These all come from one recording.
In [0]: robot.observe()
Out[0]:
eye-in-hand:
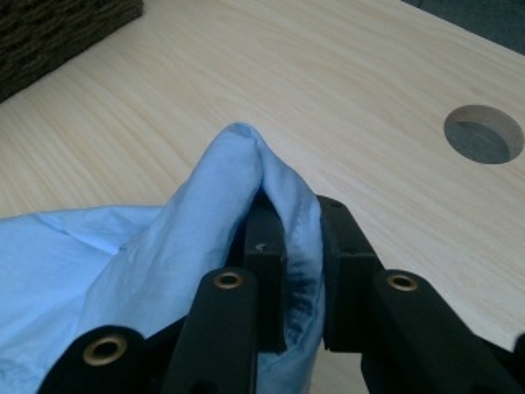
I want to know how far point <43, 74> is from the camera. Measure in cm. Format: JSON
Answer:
{"answer_cm": 29.2}
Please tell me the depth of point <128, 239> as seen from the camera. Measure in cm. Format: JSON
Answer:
{"answer_cm": 21.0}
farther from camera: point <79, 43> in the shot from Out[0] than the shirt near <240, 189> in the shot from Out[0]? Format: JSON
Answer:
{"answer": true}
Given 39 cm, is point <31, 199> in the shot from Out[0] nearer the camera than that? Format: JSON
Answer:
{"answer": true}
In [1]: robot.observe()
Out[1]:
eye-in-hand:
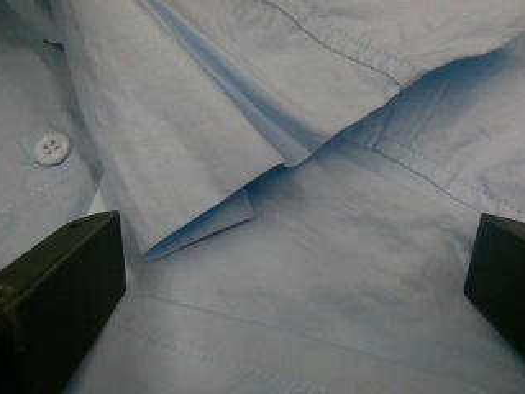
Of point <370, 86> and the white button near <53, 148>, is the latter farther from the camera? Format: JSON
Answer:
{"answer": true}
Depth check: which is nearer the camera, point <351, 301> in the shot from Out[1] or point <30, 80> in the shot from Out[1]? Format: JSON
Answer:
{"answer": "point <351, 301> in the shot from Out[1]"}
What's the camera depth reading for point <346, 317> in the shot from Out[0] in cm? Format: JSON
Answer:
{"answer_cm": 7.6}
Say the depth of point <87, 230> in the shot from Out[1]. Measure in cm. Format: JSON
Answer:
{"answer_cm": 6.8}
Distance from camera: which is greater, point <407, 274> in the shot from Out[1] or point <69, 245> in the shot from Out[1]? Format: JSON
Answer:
{"answer": "point <407, 274> in the shot from Out[1]"}
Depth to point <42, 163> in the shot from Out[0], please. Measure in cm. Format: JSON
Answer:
{"answer_cm": 25.1}
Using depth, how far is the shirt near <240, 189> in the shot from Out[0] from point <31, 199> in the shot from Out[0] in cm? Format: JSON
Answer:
{"answer_cm": 19.9}
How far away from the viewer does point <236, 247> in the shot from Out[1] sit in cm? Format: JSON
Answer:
{"answer_cm": 8.5}
